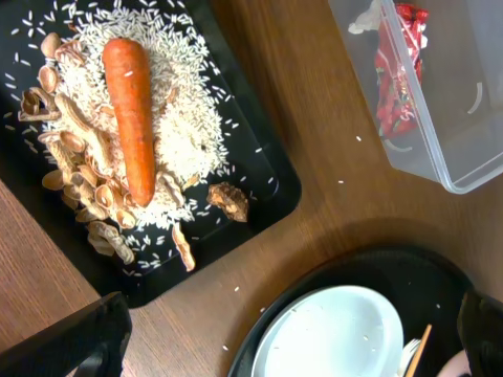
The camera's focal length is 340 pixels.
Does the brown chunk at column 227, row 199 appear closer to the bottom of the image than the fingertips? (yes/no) No.
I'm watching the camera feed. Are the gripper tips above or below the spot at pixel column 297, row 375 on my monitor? Above.
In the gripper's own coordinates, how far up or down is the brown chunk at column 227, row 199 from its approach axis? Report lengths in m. 0.07 metres down.
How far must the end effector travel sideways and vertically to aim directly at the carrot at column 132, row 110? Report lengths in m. 0.13 metres left and 0.01 metres up.
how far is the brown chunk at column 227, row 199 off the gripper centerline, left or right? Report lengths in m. 0.06 metres left.
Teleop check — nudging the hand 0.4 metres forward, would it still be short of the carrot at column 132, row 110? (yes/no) No.
